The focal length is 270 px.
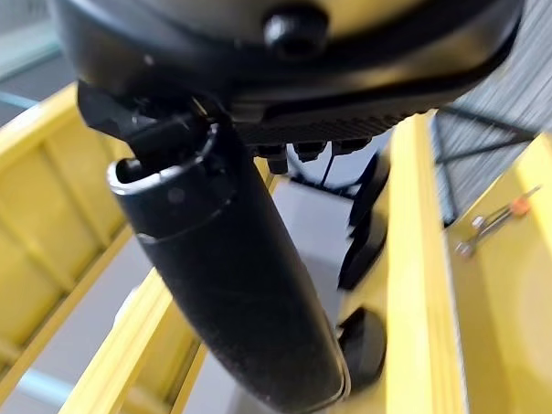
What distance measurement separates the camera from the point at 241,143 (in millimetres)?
67

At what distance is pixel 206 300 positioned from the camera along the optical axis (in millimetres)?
72

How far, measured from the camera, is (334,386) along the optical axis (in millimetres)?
99

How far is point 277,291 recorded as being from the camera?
0.247 feet

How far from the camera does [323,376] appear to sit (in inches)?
3.72

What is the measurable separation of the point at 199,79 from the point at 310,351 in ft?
0.268

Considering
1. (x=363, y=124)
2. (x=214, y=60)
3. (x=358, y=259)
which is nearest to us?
(x=214, y=60)

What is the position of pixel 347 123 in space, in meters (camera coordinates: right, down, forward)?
(0.018, -0.021, 0.070)

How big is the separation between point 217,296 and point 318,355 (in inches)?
1.65

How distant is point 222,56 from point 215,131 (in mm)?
16

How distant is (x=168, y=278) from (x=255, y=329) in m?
0.029

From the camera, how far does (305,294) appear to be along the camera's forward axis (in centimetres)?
8.1

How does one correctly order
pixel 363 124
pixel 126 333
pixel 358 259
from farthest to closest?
pixel 358 259 → pixel 126 333 → pixel 363 124

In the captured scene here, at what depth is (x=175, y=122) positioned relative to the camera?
57mm

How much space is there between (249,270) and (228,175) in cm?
2.5

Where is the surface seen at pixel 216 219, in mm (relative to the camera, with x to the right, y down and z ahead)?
(-14, 3, 63)

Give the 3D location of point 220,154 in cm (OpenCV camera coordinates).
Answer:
(-1.2, -1.2, 6.2)

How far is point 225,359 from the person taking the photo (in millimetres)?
83

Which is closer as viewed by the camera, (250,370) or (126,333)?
(250,370)

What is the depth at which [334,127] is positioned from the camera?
0.071m

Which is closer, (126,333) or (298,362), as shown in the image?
(298,362)
